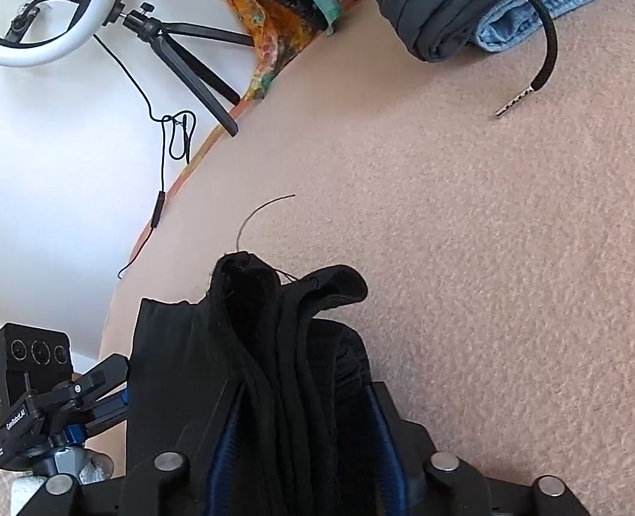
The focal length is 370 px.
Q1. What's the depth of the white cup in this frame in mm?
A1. not in view

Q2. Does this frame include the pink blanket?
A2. yep

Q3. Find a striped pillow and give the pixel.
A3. no striped pillow in view

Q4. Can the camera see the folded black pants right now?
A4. yep

